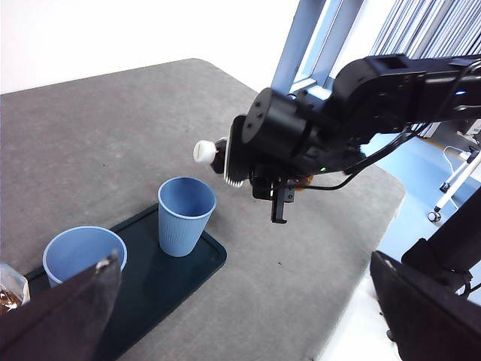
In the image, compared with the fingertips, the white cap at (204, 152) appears higher.
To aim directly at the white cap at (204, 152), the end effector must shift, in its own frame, down.
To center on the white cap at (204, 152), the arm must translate left.
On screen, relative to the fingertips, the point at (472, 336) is lower.
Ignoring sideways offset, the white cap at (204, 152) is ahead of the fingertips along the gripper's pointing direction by 12.8 inches.
